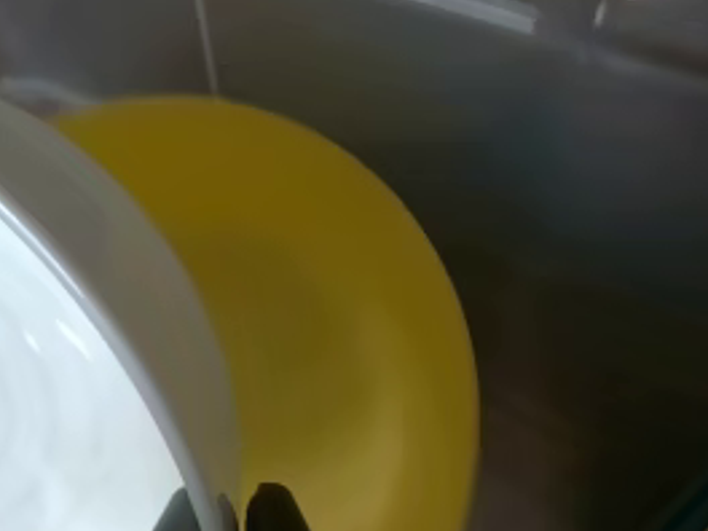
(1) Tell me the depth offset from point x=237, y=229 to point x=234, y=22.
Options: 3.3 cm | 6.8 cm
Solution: 6.8 cm
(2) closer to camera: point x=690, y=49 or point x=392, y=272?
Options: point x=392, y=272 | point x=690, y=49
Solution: point x=392, y=272
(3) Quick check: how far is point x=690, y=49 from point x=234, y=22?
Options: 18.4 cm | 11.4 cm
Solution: 11.4 cm
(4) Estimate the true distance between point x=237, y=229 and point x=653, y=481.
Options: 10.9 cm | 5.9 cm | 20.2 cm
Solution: 10.9 cm
